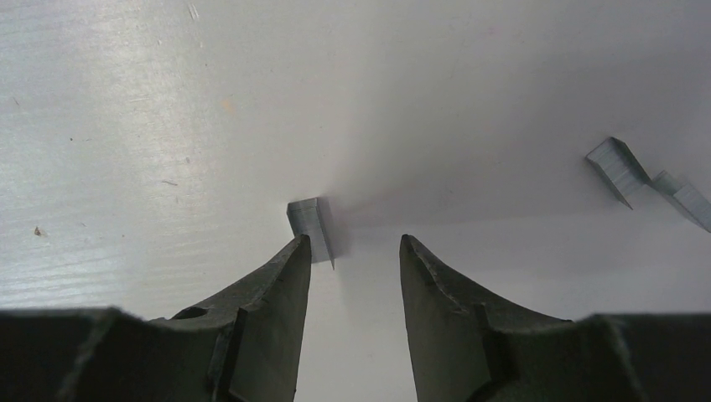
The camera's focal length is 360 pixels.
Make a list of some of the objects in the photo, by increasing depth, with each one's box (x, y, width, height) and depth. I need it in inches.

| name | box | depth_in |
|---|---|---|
| gray metal block | [652, 171, 59, 61] | 6.0 |
| gray metal block | [586, 137, 65, 72] | 6.0 |
| gray metal block | [287, 198, 48, 68] | 6.1 |

